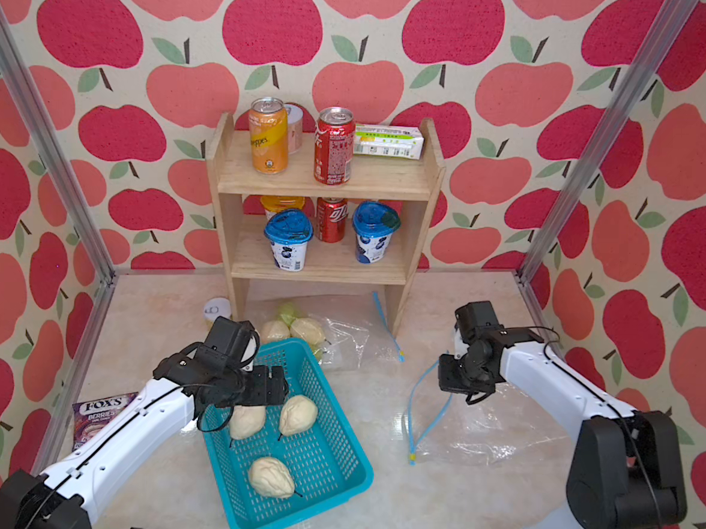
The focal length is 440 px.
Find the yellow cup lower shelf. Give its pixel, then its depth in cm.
(271, 205), 93.2 cm
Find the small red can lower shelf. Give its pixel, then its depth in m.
(330, 214), 0.921 m
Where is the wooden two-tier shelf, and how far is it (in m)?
(333, 264), 0.955 m
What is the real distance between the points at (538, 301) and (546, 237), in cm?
18.9
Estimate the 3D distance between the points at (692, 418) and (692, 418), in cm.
0.1
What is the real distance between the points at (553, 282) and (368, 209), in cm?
60.2
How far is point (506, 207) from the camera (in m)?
1.117
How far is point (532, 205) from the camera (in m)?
1.099
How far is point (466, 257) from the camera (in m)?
1.249
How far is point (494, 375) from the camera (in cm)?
66.6
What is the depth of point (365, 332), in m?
1.006
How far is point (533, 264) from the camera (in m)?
1.229
